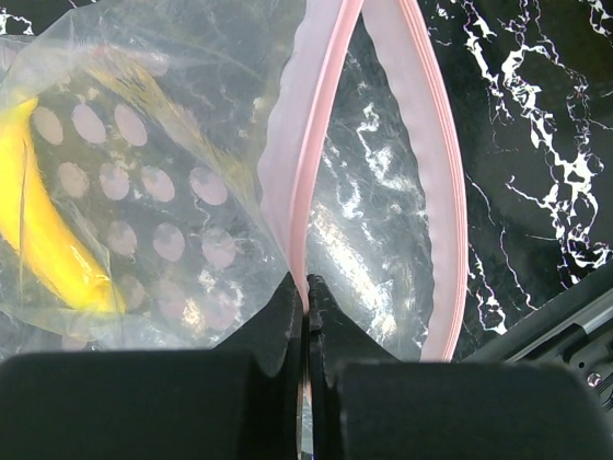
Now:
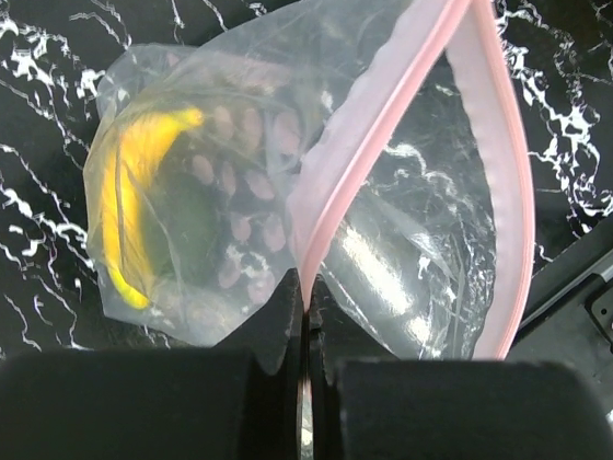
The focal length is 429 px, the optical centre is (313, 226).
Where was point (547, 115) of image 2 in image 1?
[552, 160]
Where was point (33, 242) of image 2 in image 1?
out of view
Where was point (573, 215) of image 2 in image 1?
[563, 265]
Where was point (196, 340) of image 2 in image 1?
hidden
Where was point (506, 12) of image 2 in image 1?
[523, 45]
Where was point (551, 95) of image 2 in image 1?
[558, 140]
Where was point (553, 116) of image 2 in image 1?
[557, 162]
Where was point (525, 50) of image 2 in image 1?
[538, 89]
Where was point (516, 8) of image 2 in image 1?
[534, 42]
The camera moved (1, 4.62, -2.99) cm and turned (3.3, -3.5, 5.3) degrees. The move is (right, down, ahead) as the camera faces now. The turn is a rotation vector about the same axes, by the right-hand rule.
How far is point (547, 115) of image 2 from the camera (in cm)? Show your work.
Match in image 1: (552, 160)
Lens distortion: small
With the camera's turn undone = (552, 160) rotated by (-3.3, 3.5, -5.3) degrees = (579, 160)
Shift in y = 160 − 115 = 45 px
Pixels from centre = 160 − 226 = -66 px
Depth = (focal length × move down − pixels from centre × move ahead) ÷ shift = (429 × 4.62 − (-66) × (-2.99)) ÷ 45 = (1981.98 − 197.34) ÷ 45 = 1784.64 ÷ 45 = 39.7 cm
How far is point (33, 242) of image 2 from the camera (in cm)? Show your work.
Match in image 1: out of view, so can't triangulate
Estimated depth ≈ 36.4 cm
